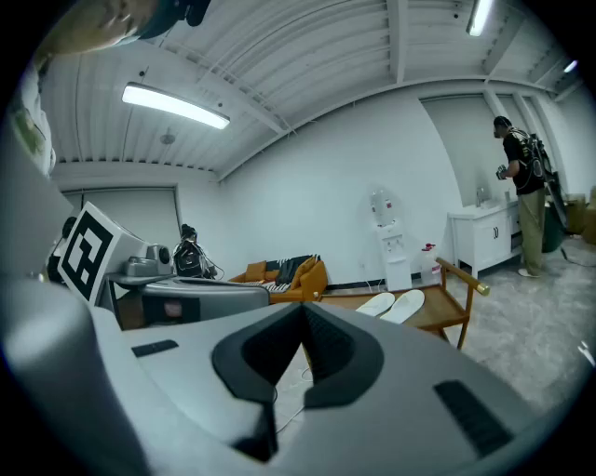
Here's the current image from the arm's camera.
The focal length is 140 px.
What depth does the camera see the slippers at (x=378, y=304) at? 0.54 m
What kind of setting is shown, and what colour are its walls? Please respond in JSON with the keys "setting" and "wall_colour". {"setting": "indoor room", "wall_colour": "white"}
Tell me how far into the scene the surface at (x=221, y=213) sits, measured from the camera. 2.76 m
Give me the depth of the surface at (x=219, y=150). 2.11 m
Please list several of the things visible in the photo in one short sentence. The photo shows a pair of white slippers, a wooden piece of furniture, an orange-brown sofa, a water dispenser, a white cabinet and people.
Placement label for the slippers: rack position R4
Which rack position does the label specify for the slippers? Rack position R4.
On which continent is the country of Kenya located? Kenya is located in Africa.
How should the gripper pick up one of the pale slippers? Grasp it gently by one edge.
